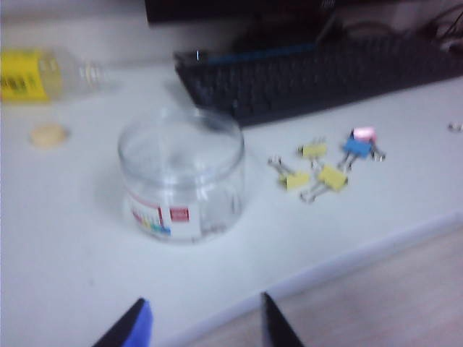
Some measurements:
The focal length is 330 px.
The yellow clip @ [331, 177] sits two hundred forty-six millimetres from the gripper's fingertips.
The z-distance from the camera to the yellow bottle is four hundred six millimetres.
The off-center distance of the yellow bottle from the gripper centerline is two hundred forty-two millimetres to the left.
